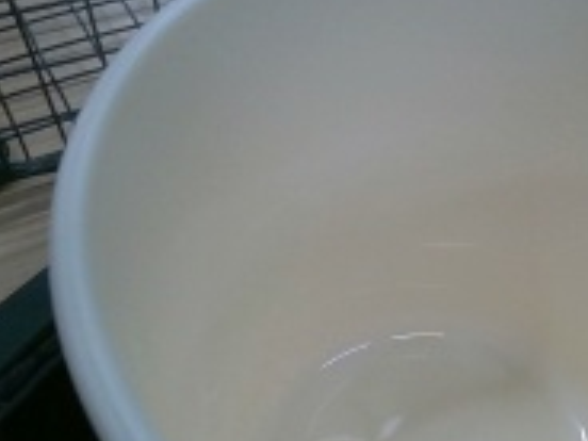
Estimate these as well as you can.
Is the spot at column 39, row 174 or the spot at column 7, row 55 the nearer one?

the spot at column 39, row 174

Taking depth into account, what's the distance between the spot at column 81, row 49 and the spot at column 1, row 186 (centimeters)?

approx. 5.1 centimeters

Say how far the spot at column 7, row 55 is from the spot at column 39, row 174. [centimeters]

approx. 5.3 centimeters

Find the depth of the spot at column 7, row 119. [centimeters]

approx. 19.1 centimeters

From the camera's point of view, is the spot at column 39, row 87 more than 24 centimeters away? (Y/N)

N

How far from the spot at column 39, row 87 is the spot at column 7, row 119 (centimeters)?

approx. 1.1 centimeters

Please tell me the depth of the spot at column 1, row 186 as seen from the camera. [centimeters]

approx. 17.9 centimeters

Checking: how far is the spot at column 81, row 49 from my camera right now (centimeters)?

approx. 20.9 centimeters

